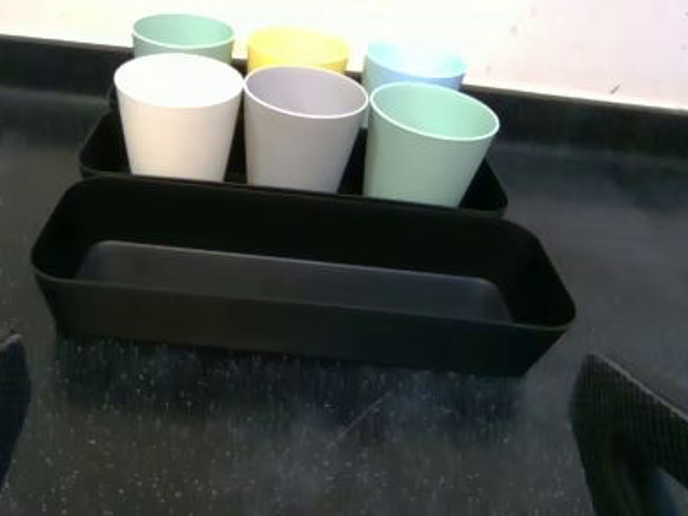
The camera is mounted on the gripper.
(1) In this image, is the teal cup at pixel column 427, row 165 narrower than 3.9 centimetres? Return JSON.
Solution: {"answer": false}
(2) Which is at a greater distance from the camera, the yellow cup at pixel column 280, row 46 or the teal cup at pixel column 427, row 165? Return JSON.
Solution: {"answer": "yellow cup"}
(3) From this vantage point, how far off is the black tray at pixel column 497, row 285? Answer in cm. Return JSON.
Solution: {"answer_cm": 33.2}
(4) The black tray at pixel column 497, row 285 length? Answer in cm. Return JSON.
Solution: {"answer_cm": 26.0}
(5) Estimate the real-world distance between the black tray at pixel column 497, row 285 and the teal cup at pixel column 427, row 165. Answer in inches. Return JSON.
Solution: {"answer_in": 3.2}
